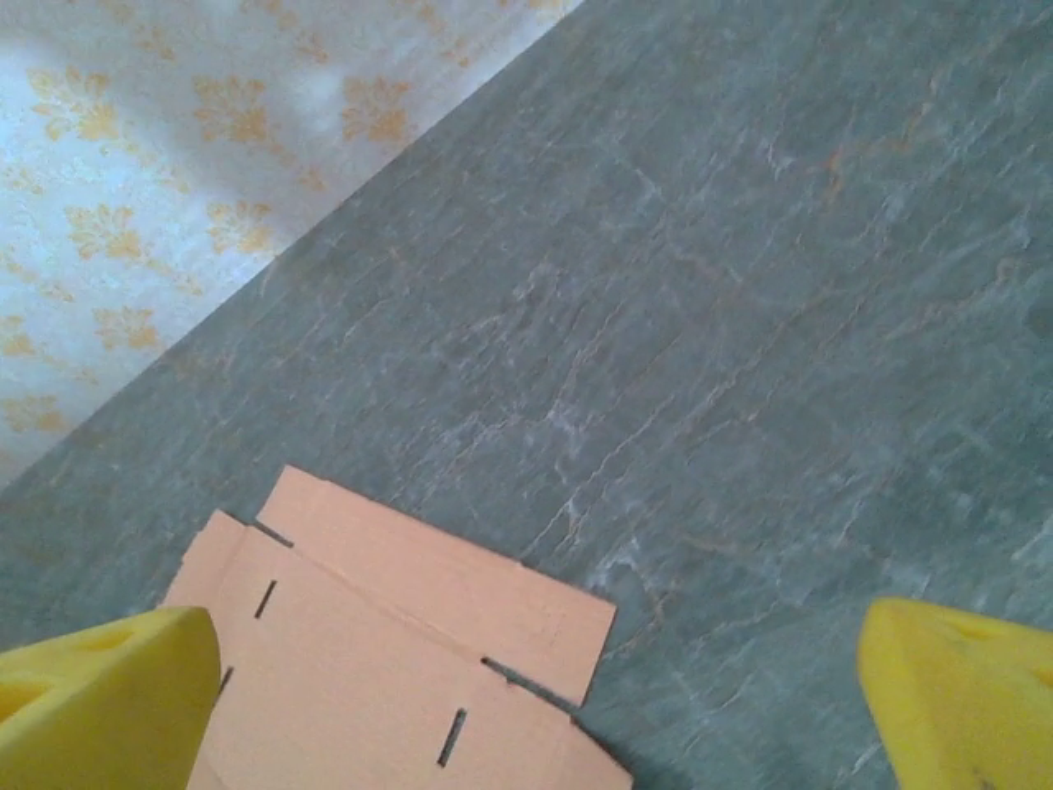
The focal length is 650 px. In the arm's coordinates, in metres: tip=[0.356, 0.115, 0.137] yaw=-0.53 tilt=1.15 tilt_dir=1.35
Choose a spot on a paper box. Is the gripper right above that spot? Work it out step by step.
Paper box: pixel (359, 629)
Spot straight below the gripper: (788, 722)
Offset right in the image ≈ -0.174 m
Offset up in the image ≈ 0.048 m
Image right, in the arm's axes = (cos(yaw), sin(yaw)) = (cos(-0.53), sin(-0.53)) = (0.863, -0.506)
Image up, in the arm's axes = (-sin(yaw), cos(yaw)) = (0.506, 0.863)
Move = offset right × image right + offset up × image up = -0.174 × (0.863, -0.506) + 0.048 × (0.506, 0.863) = (-0.126, 0.129) m
Target = tip + move = (0.356, 0.115) + (-0.126, 0.129) = (0.230, 0.244) m
Distance to move = √((-0.126)² + 0.129²) = 0.180 m
Lined up (within 0.02 m)? 0.180 ≥ 0.02, so no
